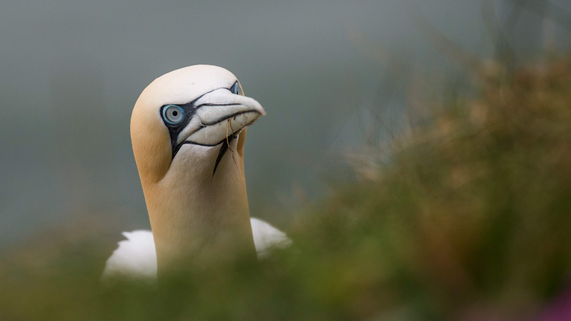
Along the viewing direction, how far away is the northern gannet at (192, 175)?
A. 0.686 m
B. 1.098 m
A.
